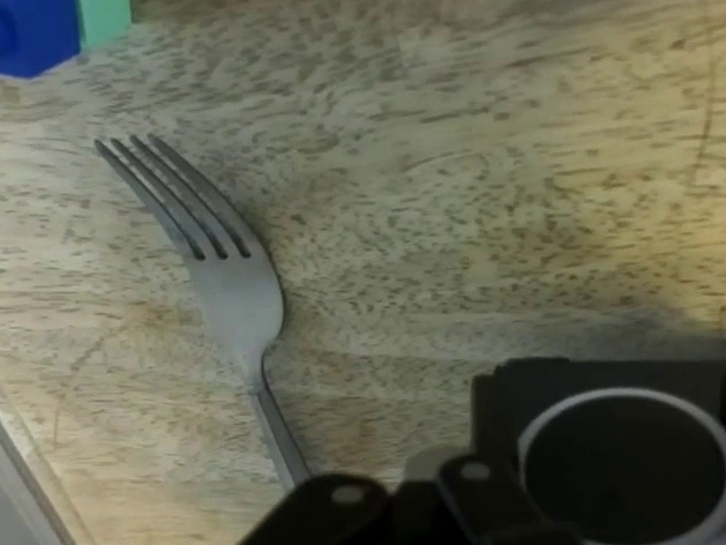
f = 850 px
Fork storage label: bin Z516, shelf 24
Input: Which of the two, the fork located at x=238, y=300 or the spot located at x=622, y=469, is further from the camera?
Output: fork
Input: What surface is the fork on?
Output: The fork is on a light wooden surface.
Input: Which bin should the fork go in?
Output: The fork should go in bin Z516.
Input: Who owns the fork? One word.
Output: Unknown
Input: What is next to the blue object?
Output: A light green object is next to the blue one.
